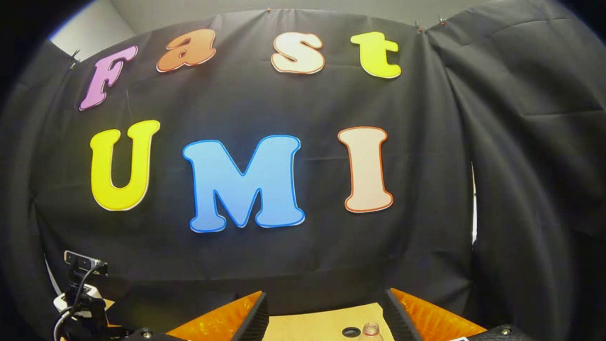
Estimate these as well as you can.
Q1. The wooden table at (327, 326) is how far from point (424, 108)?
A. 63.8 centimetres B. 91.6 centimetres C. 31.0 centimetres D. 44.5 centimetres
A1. B

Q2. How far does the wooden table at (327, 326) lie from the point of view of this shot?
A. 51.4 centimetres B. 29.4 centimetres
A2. A

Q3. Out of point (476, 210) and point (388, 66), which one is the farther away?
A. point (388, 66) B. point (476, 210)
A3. A

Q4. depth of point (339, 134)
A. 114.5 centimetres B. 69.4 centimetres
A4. B

